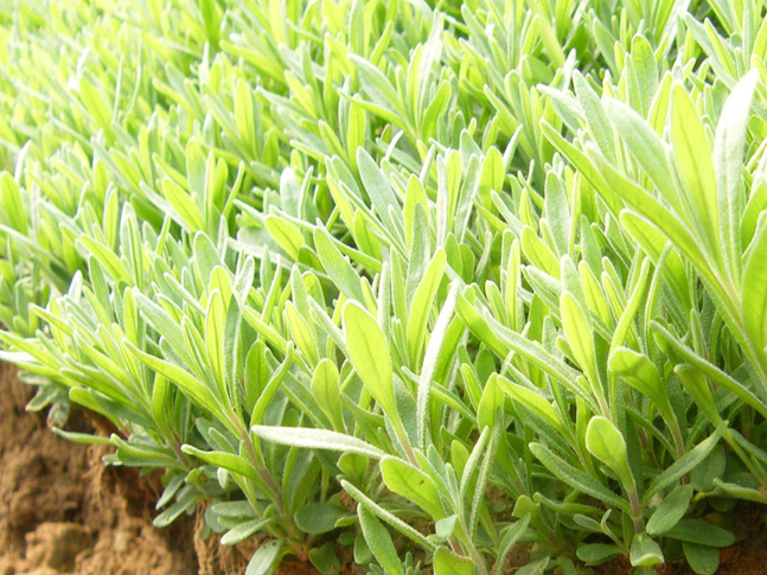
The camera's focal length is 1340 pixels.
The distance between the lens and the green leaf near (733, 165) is 24 centimeters.
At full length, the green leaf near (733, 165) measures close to 3 centimeters.
